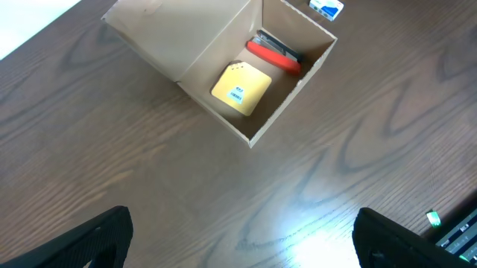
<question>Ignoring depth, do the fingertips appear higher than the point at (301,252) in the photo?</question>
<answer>yes</answer>
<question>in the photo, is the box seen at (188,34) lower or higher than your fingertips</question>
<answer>higher</answer>
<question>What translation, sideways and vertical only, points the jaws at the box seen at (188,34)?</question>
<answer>7.7 centimeters left and 4.8 centimeters up</answer>
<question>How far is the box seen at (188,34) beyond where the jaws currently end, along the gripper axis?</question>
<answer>31.4 centimeters</answer>
